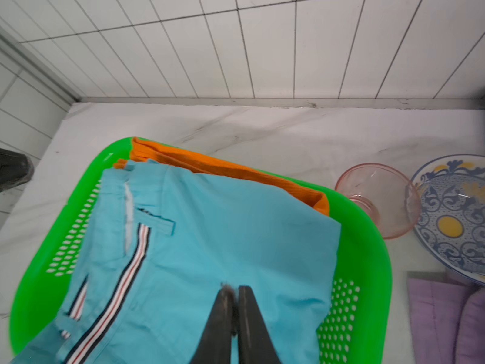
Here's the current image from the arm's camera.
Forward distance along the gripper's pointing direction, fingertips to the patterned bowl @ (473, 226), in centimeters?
Around 12.1 cm to go.
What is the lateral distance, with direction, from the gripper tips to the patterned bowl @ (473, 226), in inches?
From here, 10.3 in right.
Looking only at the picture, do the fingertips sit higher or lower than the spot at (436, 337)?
In the picture, the fingertips appear higher than the spot at (436, 337).
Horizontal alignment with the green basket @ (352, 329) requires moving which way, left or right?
Should be right.
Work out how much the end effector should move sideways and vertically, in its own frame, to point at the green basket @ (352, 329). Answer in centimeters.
Go 9.2 cm right and 8.3 cm down.
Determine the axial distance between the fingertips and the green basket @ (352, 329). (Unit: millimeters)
About 35 mm.
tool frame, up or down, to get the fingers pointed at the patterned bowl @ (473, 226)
Go down.
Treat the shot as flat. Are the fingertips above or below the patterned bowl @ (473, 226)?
In the shot, the fingertips are below the patterned bowl @ (473, 226).
